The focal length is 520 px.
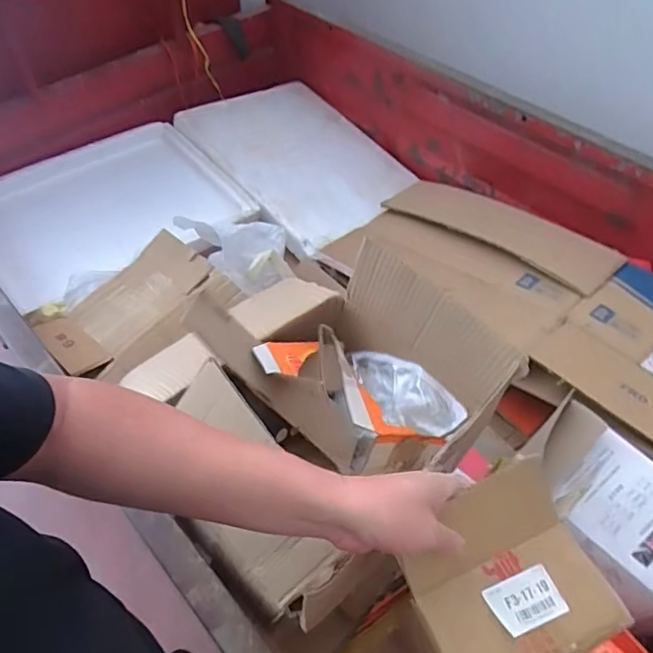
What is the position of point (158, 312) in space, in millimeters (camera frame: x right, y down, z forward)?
(-288, -24, 861)

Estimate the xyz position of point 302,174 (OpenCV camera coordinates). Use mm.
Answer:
(-68, -384, 1351)

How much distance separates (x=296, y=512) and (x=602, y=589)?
0.265m

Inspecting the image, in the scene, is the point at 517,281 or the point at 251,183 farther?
the point at 251,183

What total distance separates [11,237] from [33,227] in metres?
0.056

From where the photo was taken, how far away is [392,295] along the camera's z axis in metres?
0.712

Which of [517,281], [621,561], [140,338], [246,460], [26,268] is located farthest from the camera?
[26,268]

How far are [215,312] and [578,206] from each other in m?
0.920

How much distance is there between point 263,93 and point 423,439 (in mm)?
1199

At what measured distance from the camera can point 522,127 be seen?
1.189m

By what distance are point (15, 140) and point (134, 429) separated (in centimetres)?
112.9

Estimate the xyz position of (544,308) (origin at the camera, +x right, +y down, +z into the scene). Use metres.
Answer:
(0.394, -0.030, 1.010)

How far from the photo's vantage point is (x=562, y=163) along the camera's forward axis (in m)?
1.181

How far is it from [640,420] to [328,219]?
0.771 metres

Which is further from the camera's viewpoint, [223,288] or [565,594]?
[223,288]

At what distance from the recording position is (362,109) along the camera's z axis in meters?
1.542

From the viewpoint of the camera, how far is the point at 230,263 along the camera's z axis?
1002 millimetres

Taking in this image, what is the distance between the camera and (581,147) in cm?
112.6

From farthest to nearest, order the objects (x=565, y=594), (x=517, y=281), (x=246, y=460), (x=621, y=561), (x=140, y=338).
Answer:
(x=517, y=281) > (x=140, y=338) > (x=621, y=561) > (x=565, y=594) > (x=246, y=460)

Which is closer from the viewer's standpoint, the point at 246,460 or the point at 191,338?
the point at 246,460

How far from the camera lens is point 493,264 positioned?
1.099 metres

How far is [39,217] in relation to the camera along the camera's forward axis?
1234mm

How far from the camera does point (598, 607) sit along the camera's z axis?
0.430 m
